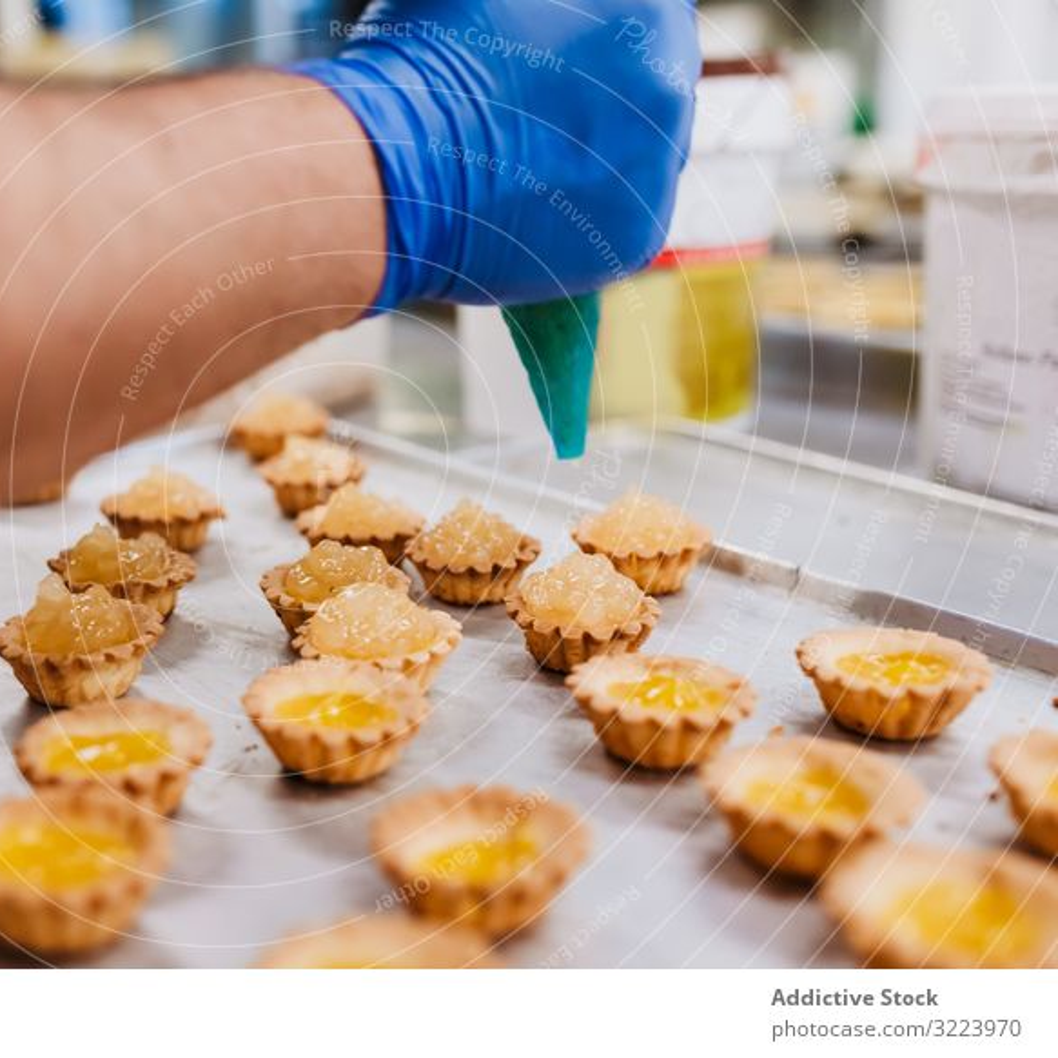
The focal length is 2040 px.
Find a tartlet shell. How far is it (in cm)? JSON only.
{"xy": [60, 906], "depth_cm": 45.3}
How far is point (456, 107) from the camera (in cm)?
55.4
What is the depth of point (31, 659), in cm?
56.1
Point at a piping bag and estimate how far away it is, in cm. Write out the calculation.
Position in the image: (559, 363)
Opposite edges: (550, 302), (570, 458)
Size in pixels = √((570 − 550)² + (458 − 302)²) = 157 px
Physical size ≈ 4.9 cm
Depth = focal length × physical size / size in pixels = 2040 × 4.9 / 157 = 63.7 cm
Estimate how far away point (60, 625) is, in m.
0.574
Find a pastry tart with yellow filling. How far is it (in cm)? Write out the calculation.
Position in the image: (383, 946)
Opposite edges: (262, 957), (487, 944)
Size in pixels = √((487 − 262)² + (957 − 944)²) = 225 px
Physical size ≈ 5.0 cm
Depth = focal length × physical size / size in pixels = 2040 × 5.0 / 225 = 45.3 cm
